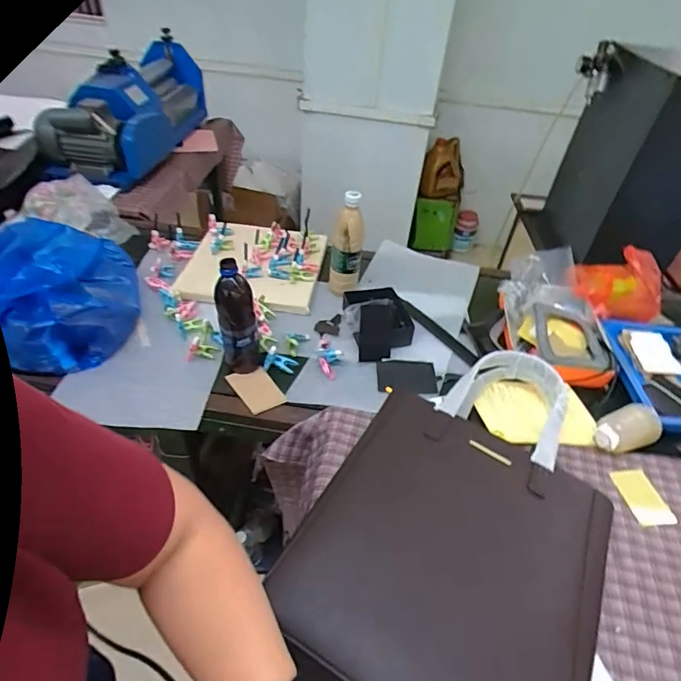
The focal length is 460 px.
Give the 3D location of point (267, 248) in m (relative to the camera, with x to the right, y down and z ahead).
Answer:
(-0.173, -0.219, 1.098)

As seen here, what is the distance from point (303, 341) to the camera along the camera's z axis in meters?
0.91

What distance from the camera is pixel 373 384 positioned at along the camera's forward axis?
2.761ft

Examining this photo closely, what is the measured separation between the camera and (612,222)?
1222 mm

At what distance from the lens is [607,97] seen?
1.31 m

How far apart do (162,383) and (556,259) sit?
2.797 ft

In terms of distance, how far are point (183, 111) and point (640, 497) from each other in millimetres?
1612

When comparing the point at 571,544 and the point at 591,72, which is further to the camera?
the point at 591,72

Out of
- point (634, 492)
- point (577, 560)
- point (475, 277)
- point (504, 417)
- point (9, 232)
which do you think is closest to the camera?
point (577, 560)

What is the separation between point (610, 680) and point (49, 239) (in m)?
1.16

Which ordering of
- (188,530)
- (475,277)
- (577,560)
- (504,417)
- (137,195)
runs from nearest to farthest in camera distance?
1. (188,530)
2. (577,560)
3. (504,417)
4. (475,277)
5. (137,195)

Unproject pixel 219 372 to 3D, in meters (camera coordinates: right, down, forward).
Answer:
(-0.220, 0.059, 0.840)

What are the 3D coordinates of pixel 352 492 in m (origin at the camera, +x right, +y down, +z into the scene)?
(0.015, 0.185, 0.566)

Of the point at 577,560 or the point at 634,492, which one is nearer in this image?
the point at 577,560

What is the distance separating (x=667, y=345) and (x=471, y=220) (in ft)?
6.20

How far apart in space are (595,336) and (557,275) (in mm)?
169

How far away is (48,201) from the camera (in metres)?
1.13

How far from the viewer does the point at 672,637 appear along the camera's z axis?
1.802 ft

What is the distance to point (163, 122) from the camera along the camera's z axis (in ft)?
4.50

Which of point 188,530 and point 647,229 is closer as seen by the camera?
point 188,530

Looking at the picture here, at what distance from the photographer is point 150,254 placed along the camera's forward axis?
1101mm

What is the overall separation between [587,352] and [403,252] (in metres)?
0.50

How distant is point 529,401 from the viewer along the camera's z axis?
0.86 metres
